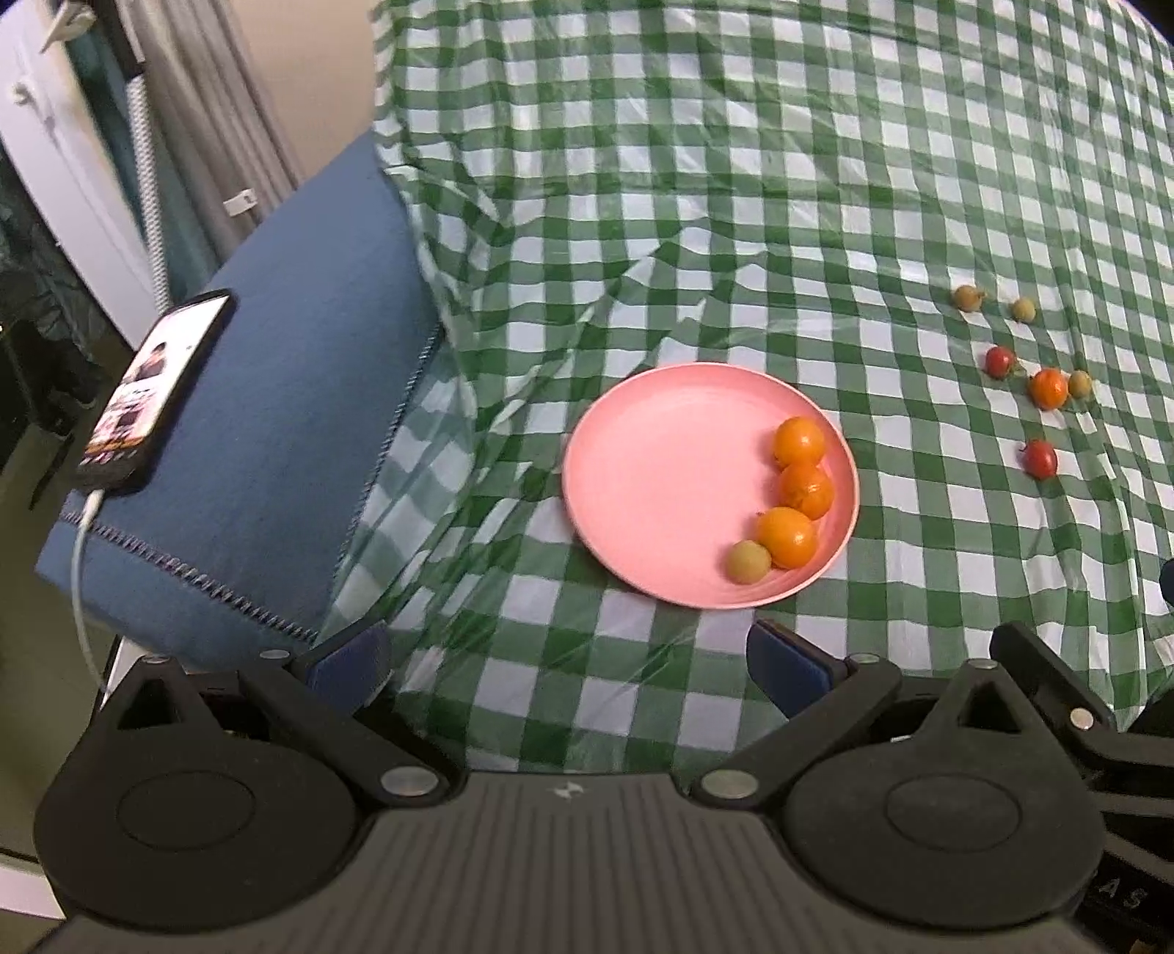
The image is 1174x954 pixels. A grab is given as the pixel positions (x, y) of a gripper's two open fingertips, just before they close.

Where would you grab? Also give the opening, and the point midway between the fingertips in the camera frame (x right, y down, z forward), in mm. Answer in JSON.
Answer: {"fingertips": [[761, 489], [866, 506]], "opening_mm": 76, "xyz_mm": [163, 6, 341]}

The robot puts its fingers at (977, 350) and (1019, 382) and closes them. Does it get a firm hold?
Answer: Yes

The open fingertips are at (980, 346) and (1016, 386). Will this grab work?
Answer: Yes

